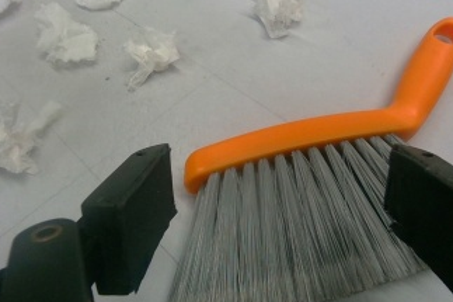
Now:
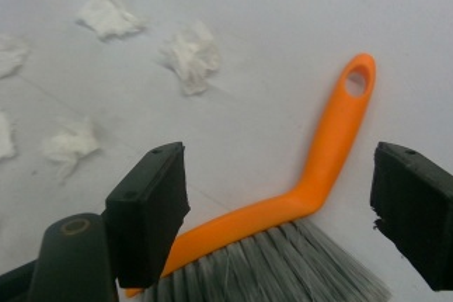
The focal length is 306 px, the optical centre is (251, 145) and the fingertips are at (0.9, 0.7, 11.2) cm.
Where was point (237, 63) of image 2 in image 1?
[319, 22]
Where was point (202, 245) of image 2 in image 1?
[269, 145]
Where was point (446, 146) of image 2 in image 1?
out of view
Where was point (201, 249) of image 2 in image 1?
[265, 149]
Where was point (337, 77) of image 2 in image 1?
[424, 35]
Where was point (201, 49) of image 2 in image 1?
[288, 2]
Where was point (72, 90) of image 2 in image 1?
[159, 23]
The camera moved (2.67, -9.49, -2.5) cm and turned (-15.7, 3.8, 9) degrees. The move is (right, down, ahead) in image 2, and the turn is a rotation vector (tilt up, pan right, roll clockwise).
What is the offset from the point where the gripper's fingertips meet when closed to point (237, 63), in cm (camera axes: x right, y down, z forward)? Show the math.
Match in image 1: (319, 22)
Lens distortion: small
With the camera's turn undone = (319, 22) rotated by (15.7, -3.8, -9) degrees = (277, -98)
Shift in y = -98 - 63 = -161 px
Pixels from centre = -98 - 145 = -243 px
Depth = (focal length × move down - pixels from centre × move ahead) / shift = (306 × (-9.49) - (-243) × (-2.5)) / (-161) = (-2903.94 - 607.5) / (-161) = -3511.44 / (-161) = 21.8 cm
Right of the camera = (x - centre x) × depth / focal length = (237 - 251) × 21.8 / 306 = -1.0 cm
Down from the camera = (y - centre y) × depth / focal length = (63 - 145) × 21.8 / 306 = -5.8 cm
Offset = (right, down, depth) - fingertips = (-1.0, -5.8, 21.8) - (0.9, 0.7, 11.2) = (-1.9, -6.5, 10.6) cm
Between the fingers? no
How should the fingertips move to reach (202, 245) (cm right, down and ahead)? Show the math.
Match in image 1: (269, 145)
Lens distortion: small
With the camera's turn undone = (269, 145) rotated by (15.7, -3.8, -9) degrees = (242, 58)
Shift in y = 58 - 245 = -187 px
Pixels from centre = 58 - 145 = -87 px
Depth = (focal length × move down - pixels from centre × move ahead) / shift = (306 × (-9.49) - (-87) × (-2.5)) / (-187) = (-2903.94 - 217.5) / (-187) = -3121.44 / (-187) = 16.7 cm
Right of the camera = (x - centre x) × depth / focal length = (202 - 251) × 16.7 / 306 = -2.7 cm
Down from the camera = (y - centre y) × depth / focal length = (245 - 145) × 16.7 / 306 = 5.5 cm
Offset = (right, down, depth) - fingertips = (-2.7, 5.5, 16.7) - (0.9, 0.7, 11.2) = (-3.6, 4.8, 5.5) cm
Between the fingers? no
